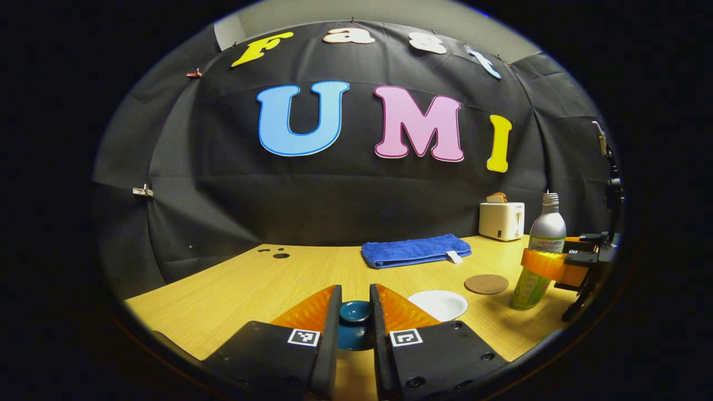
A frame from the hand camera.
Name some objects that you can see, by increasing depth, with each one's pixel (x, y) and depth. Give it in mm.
- brown round coaster: [484, 284], 249 mm
- blue towel: [382, 255], 486 mm
- blue letter: [276, 136], 521 mm
- pink letter: [400, 109], 540 mm

